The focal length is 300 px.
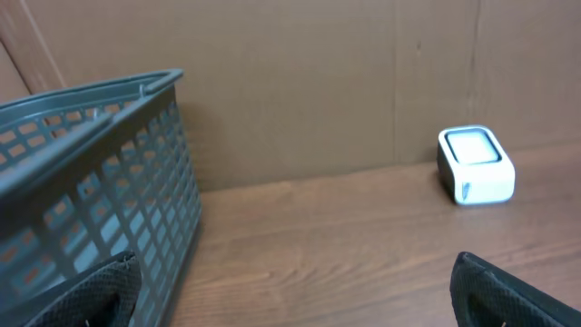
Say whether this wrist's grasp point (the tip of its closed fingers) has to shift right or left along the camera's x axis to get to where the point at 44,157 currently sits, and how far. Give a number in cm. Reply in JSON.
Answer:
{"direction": "left", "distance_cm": 15.6}

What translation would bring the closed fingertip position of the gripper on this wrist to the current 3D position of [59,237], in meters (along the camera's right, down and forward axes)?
(-0.164, 0.018, 0.112)

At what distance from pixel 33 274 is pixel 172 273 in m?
0.216

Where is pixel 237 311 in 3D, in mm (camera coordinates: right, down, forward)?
(-71, 191, 383)

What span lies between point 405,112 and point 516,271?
1.085ft

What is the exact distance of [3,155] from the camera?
448mm

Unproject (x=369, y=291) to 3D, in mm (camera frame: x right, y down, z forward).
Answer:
(99, 163, 378)

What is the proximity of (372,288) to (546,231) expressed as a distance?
0.266 metres

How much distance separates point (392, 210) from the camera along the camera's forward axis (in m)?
0.509

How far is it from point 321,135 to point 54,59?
54.7 centimetres

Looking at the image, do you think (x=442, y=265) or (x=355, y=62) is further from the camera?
(x=355, y=62)

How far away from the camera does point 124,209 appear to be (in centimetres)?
29.1

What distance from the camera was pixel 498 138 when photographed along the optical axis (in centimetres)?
60.4

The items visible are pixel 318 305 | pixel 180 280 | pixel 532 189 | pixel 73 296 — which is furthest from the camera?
pixel 532 189

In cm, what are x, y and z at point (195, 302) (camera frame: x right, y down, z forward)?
(-13.4, 19.1, 40.7)

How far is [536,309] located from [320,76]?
1.776ft

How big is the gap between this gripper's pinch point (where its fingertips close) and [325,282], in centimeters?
33.4

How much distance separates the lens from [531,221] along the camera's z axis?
0.433 metres

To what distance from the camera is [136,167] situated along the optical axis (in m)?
0.328

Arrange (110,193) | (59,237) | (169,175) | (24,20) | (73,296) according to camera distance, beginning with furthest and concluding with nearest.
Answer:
(24,20)
(169,175)
(110,193)
(59,237)
(73,296)

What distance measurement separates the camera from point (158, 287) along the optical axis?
1.136ft

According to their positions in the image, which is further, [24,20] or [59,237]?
[24,20]

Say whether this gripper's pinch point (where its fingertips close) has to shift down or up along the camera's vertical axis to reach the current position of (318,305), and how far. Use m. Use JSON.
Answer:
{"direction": "down", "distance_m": 0.145}

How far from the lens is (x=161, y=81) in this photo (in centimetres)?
37.1

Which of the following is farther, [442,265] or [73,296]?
[442,265]

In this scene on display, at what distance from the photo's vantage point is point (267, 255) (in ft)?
1.523
